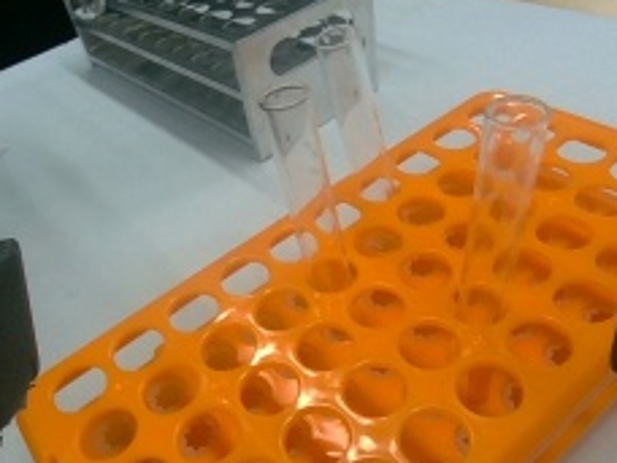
i need the depth for the surface at (342, 69)
Give it in inches. A rough figure will do. Write numbers in words. Eight inches.
Along the viewing direction, how far away is the surface at (347, 323) (inches)? A rough figure will do. Write numbers in words. Seven inches.
What is the direct line distance between the surface at (50, 375) and the surface at (575, 207) (inches)? A rough figure will do. Write numbers in words. Eight inches.
What's the distance from my viewpoint to the surface at (575, 207) (inches)? A rough figure will do. Write numbers in words. Eight inches.
Tell me how far into the scene the surface at (499, 328) sits, measured from the camera. Give it in inches. A rough figure will do. Write numbers in words. Seven inches.
Tell me the distance from the viewpoint to the surface at (220, 380). Give it in inches. A rough figure will do. Write numbers in words. Seven inches.
If I drew a straight line from the surface at (342, 69) to the surface at (499, 328), how long would it be (inches)? A rough figure will do. Write numbers in words. Four inches.
